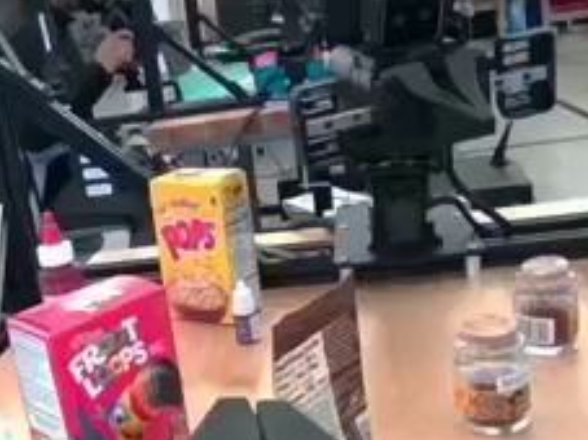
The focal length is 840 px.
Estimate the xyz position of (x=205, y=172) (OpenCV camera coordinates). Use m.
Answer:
(-0.074, -0.038, 0.692)

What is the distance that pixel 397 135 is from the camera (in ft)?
1.902

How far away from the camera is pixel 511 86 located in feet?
2.111

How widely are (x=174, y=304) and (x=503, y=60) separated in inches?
12.65

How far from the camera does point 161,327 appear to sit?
424mm

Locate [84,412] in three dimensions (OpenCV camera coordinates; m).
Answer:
(-0.102, 0.093, 0.393)

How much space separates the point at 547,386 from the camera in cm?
53.2

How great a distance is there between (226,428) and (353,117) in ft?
1.707

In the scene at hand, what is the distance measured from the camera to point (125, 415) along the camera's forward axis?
0.411 m

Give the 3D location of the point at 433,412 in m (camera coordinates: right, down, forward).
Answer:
(0.083, 0.117, 0.516)

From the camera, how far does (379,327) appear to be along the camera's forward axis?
65.3cm

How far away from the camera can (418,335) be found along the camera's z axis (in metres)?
0.633

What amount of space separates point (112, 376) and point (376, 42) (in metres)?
0.317

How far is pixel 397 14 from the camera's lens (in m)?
0.592

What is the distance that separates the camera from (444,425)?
49.7cm

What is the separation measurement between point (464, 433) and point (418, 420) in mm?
30
